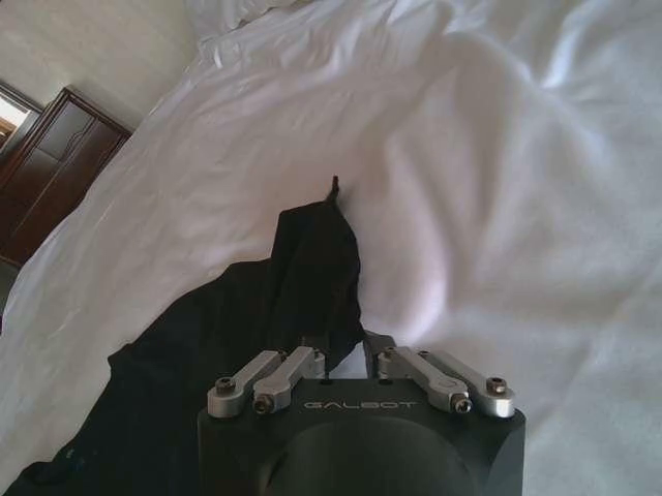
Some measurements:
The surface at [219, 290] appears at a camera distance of forty centimetres.
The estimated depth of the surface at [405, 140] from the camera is twenty-nine centimetres.
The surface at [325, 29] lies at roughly fifty-three centimetres from the camera.
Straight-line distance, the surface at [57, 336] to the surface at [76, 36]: two hundred seventy-nine centimetres.
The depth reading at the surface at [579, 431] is fifteen centimetres.
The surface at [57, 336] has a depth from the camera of sixty-eight centimetres.
